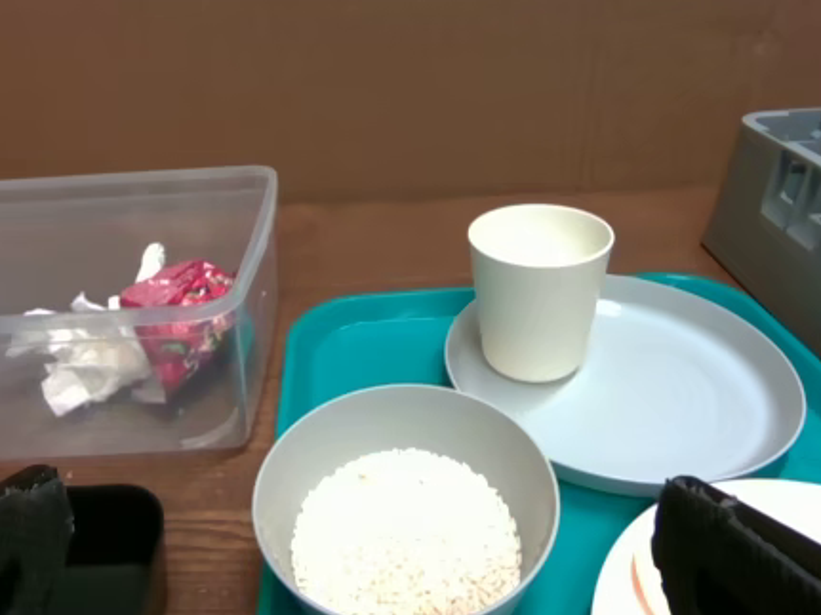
The gap between the jaw tips and the small grey bowl at 397,416 is about 20.8 centimetres.
Seen from the wrist camera, the teal serving tray at 368,337 is offset from the fingertips by 0.3 centimetres to the right.
The Euclidean distance from the gripper fingertips to the white cup at 541,242 is 28.9 centimetres.
